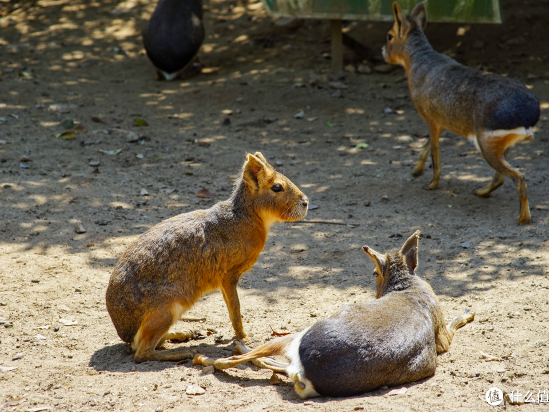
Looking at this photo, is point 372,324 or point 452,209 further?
point 452,209

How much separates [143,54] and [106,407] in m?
17.3

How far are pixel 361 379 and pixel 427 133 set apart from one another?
35.5 feet

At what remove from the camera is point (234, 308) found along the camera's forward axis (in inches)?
298

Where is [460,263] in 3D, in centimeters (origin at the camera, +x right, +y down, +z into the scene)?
(173, 53, 981)

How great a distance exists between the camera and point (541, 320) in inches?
296

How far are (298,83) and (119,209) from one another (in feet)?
27.4

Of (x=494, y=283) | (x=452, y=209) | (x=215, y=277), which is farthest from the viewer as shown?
(x=452, y=209)

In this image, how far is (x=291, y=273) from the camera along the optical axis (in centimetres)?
990

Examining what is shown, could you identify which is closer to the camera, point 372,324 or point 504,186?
point 372,324

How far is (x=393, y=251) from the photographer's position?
10391 millimetres

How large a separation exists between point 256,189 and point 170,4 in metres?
13.5

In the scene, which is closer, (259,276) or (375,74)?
(259,276)

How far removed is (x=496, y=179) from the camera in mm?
12322

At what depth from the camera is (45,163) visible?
13.6m

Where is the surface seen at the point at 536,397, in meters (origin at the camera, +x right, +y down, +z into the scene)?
(1.47, 1.08, 5.94)

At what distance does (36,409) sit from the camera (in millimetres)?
6081

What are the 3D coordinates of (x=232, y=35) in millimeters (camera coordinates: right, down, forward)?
(-941, -3807, 23593)

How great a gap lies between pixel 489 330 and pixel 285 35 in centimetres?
1645

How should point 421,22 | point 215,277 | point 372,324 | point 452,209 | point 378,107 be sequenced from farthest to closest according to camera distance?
point 378,107
point 421,22
point 452,209
point 215,277
point 372,324

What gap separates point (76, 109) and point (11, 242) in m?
7.56

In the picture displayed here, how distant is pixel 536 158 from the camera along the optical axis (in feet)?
47.2

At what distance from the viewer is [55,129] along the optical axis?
15951 mm
